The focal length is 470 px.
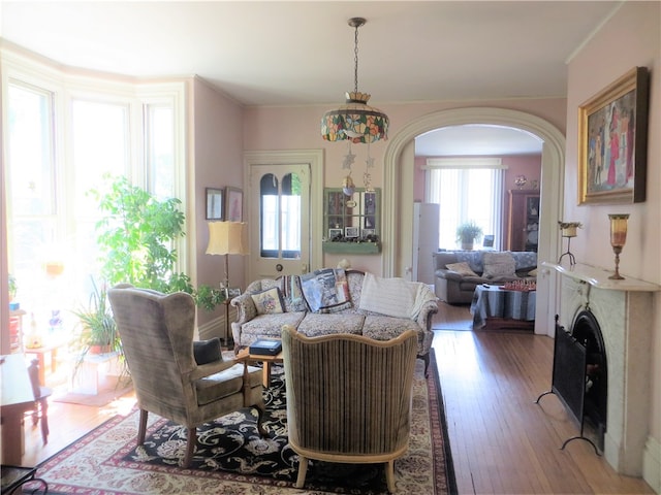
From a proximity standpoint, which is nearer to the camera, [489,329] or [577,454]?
[577,454]

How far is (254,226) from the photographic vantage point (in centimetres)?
634

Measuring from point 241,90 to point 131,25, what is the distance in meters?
1.94

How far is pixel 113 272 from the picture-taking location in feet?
14.2

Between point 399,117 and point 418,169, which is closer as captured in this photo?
point 399,117

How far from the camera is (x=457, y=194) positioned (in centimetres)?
1079

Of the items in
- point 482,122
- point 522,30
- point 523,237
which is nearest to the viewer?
point 522,30

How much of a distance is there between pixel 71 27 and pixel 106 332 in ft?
8.09

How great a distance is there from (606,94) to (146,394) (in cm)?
364

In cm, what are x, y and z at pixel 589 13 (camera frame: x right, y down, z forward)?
(181, -164, 332)

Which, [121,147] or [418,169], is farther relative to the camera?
[418,169]

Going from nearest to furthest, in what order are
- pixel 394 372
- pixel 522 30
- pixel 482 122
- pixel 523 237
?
1. pixel 394 372
2. pixel 522 30
3. pixel 482 122
4. pixel 523 237

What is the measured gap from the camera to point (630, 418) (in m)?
2.75

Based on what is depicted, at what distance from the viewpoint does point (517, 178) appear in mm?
10500

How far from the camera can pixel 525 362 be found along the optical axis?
4.95 meters

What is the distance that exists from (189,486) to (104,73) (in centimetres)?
399

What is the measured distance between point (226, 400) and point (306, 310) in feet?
6.92

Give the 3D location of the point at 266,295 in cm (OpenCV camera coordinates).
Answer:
(-66, 50, 496)

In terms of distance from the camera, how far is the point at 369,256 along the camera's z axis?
6129 millimetres

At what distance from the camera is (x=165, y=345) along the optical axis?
2725 mm

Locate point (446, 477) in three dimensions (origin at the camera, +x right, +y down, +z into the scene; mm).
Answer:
(674, 1340, 2754)

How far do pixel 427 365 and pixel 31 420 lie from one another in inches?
127

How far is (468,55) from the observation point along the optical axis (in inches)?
165
